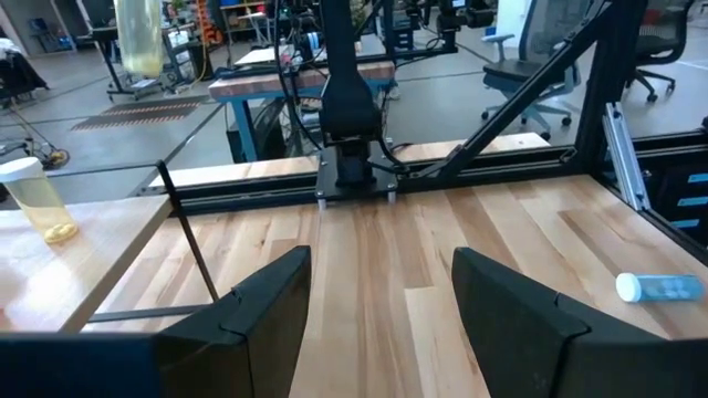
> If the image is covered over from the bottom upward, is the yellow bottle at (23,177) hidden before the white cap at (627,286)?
no
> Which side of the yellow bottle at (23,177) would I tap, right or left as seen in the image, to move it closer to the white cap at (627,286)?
left
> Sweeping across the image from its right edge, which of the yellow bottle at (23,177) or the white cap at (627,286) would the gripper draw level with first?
the white cap
